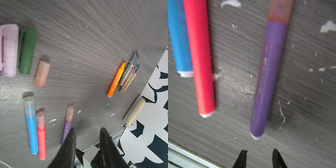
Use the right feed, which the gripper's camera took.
Prompt: How far in front of the tool tip does the purple pen seen at <266, 78> sit along the approach axis, ignoring sideways offset?
Response: about 21 mm

Prompt: to point at the purple pen seen at <266, 78> how must the gripper move in left right and up down
Response: 6 mm right; 60 mm up

